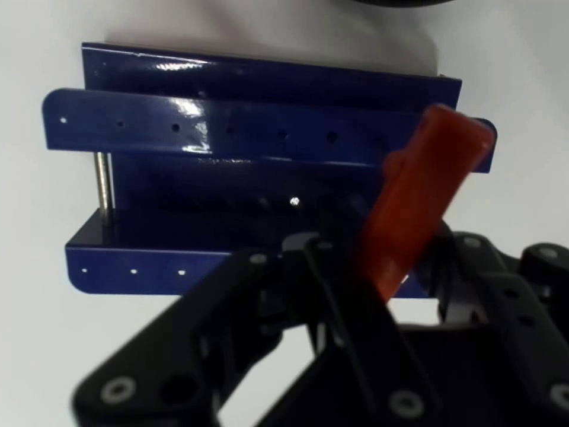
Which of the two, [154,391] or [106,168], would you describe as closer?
[154,391]

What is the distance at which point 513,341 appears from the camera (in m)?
0.080

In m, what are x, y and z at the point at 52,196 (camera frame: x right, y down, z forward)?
(-0.153, -0.012, 0.297)

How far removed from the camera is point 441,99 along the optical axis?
24.6 cm

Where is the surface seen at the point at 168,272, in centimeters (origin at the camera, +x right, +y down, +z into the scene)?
(-6.0, 3.1, 23.0)

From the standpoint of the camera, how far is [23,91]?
27.7 cm

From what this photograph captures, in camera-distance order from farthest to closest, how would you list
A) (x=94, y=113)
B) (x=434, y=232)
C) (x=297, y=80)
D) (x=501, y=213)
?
(x=501, y=213), (x=297, y=80), (x=94, y=113), (x=434, y=232)

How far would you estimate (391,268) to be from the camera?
5.35 inches

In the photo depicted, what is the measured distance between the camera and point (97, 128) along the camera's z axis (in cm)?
20.9

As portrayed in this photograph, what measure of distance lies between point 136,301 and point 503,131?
285mm

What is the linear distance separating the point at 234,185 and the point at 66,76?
0.125m

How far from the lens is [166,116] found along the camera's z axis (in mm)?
208

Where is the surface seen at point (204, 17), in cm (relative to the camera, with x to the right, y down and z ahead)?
(-4.8, -11.8, 26.6)

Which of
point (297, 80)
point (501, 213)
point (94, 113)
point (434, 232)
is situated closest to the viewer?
point (434, 232)

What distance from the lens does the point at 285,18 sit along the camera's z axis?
0.875ft

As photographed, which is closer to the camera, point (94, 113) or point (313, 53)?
point (94, 113)

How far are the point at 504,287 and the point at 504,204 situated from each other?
23.7 cm

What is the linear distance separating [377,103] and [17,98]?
220 millimetres

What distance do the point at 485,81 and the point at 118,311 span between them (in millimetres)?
302

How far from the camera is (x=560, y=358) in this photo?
75mm

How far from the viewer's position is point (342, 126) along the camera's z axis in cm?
21.2

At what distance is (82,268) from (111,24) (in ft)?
0.480
